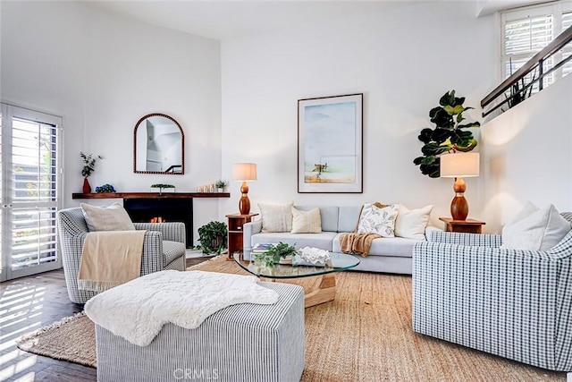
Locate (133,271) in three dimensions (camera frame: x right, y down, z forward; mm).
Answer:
(-1253, 661, 2451)

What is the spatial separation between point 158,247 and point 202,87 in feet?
10.9

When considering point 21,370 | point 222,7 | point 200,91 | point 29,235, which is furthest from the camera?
point 200,91

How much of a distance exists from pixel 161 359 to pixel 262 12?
4.47 meters

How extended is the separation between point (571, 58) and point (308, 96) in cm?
305

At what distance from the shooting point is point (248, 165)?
436 centimetres

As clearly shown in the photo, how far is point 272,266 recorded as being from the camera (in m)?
2.38

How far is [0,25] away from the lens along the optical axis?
10.8 feet

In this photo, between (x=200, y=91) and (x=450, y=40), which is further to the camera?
(x=200, y=91)

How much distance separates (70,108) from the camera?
159 inches

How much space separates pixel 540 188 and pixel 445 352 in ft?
5.65

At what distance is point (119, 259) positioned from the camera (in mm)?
2453

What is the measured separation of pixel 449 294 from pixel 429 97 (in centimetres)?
312

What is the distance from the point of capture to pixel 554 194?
2350 mm

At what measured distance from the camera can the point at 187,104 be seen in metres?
4.91

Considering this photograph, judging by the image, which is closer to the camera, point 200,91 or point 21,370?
point 21,370

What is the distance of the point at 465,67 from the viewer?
4.00 m

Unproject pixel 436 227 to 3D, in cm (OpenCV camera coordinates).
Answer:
(195, 48, 387)

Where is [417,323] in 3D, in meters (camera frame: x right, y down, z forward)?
(0.89, 0.90, 2.02)

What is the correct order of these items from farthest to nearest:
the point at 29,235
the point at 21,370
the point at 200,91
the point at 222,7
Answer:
1. the point at 200,91
2. the point at 222,7
3. the point at 29,235
4. the point at 21,370

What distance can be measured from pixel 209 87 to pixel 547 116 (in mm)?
4430

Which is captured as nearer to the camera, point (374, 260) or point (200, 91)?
point (374, 260)

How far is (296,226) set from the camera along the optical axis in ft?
13.3
